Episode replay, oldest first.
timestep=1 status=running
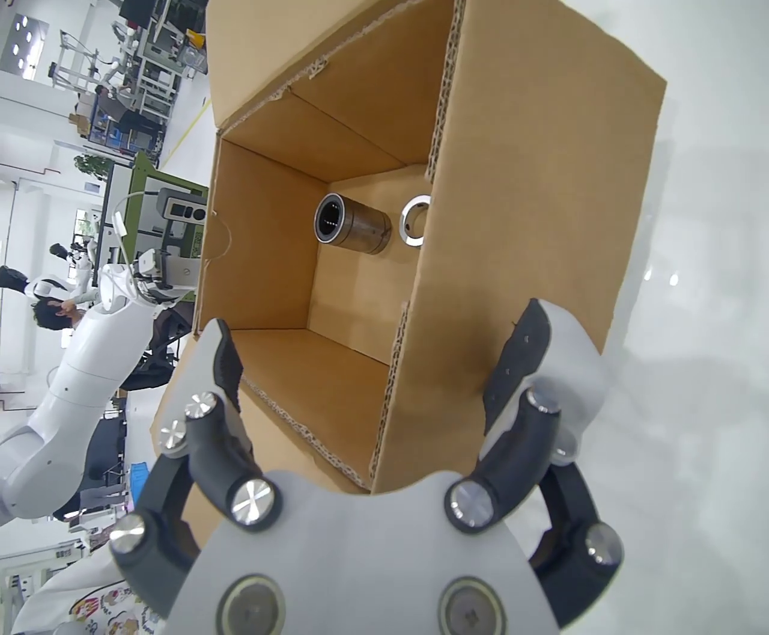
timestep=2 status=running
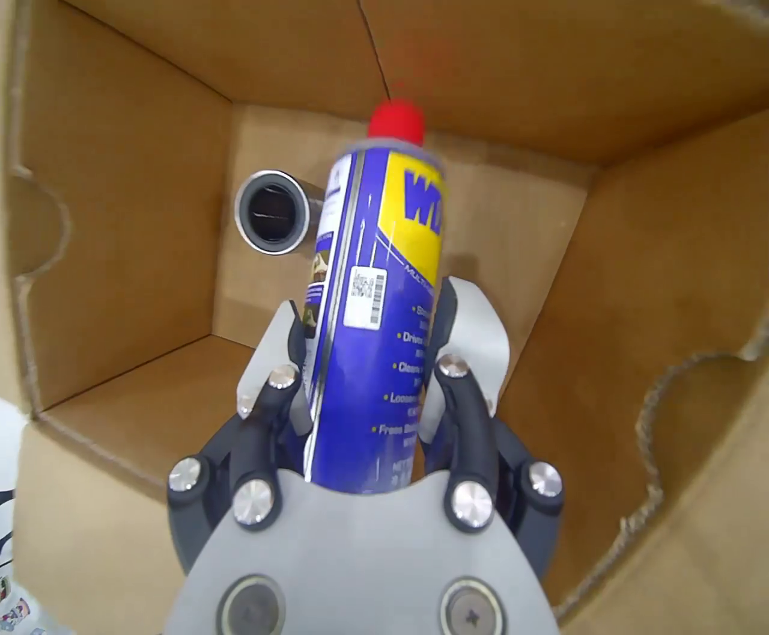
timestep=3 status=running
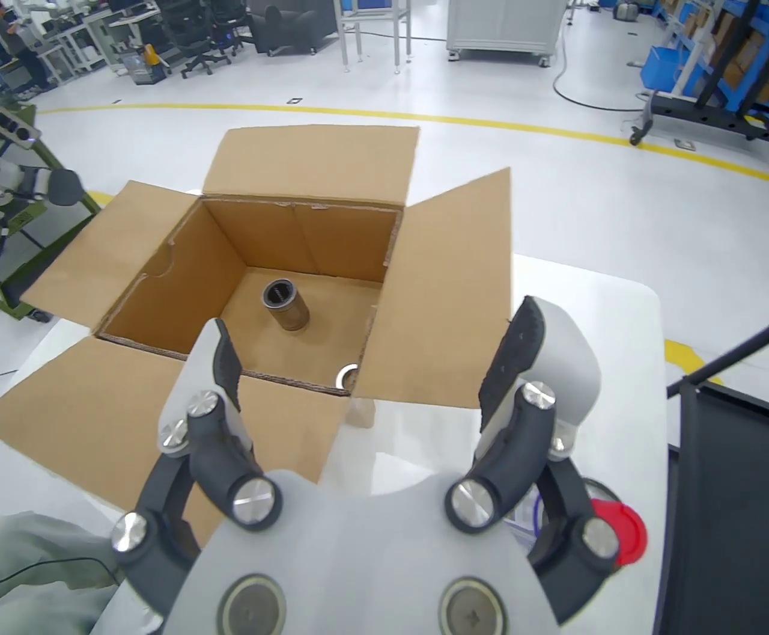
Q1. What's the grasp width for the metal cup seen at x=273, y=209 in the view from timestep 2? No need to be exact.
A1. Approximately 48 mm.

